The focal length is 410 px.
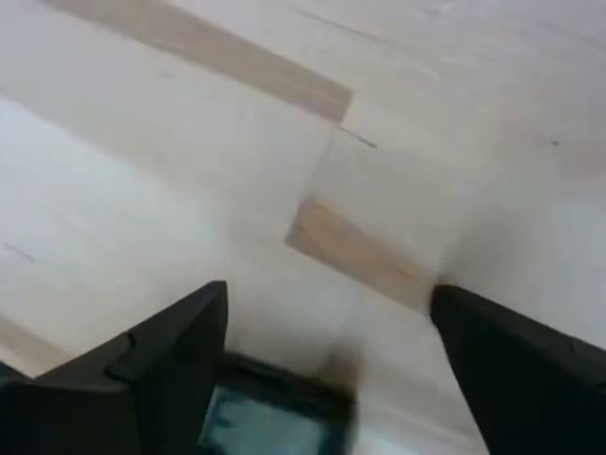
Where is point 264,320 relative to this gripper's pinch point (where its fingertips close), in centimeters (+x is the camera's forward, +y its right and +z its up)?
(0.2, -1.9, -0.6)

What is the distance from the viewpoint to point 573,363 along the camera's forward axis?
64mm

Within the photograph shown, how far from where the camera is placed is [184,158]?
101 millimetres

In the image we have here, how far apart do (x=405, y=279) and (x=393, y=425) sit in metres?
0.045

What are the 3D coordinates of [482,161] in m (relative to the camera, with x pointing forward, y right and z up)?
(0.089, 0.039, 0.014)

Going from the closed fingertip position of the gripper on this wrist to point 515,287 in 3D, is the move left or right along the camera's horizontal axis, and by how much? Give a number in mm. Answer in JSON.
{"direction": "right", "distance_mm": 41}

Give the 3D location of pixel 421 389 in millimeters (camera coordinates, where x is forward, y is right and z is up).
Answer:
(109, 31, -43)

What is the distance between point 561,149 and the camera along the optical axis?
0.280ft

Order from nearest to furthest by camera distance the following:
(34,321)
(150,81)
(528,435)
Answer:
(528,435), (150,81), (34,321)

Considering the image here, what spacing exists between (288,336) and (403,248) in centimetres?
4.0

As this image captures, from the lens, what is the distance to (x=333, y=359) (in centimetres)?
11.1

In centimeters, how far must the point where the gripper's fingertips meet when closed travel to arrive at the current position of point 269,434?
4.3

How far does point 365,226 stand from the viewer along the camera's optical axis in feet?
0.320

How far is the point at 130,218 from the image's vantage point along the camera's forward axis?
0.357 ft

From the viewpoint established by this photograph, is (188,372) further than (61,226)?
No

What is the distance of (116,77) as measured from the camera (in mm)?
98

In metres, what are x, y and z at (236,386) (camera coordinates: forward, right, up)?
(0.112, -0.018, -0.044)

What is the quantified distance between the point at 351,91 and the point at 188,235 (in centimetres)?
5.5

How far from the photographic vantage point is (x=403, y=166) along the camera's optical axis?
92 mm

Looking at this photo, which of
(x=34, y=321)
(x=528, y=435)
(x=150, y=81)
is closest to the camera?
(x=528, y=435)

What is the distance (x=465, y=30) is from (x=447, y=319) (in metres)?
0.065

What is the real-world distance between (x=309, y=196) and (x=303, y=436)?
6.7 cm

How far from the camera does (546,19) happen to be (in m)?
0.079

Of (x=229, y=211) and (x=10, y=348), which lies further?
(x=10, y=348)

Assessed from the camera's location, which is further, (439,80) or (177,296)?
(177,296)

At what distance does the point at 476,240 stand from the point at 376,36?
50 mm

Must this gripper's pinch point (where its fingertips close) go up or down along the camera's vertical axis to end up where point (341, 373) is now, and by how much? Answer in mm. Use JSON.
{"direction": "down", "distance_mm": 21}
